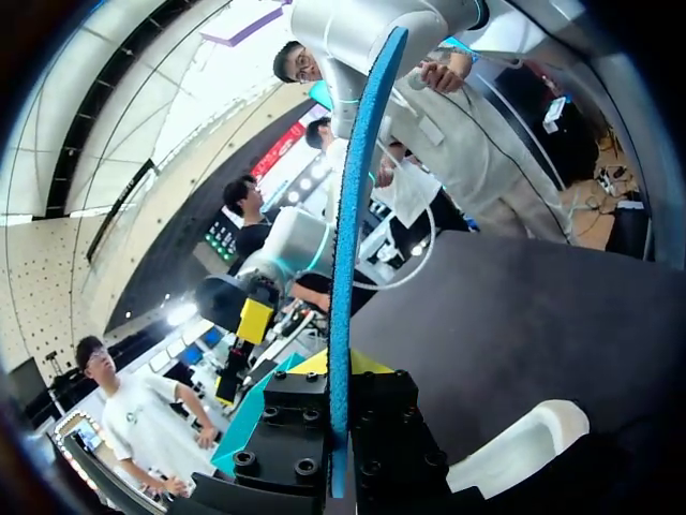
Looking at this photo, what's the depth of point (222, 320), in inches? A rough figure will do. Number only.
10
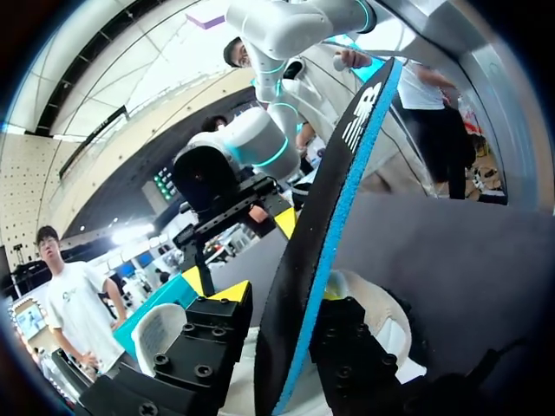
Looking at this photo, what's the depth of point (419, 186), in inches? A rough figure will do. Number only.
25
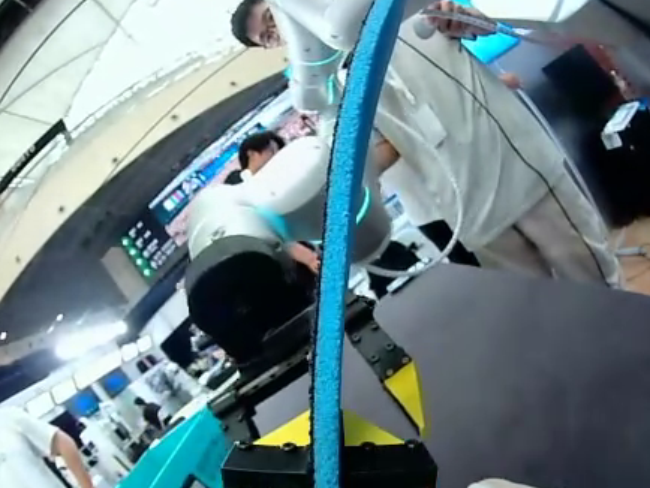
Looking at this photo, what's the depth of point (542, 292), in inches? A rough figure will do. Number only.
14
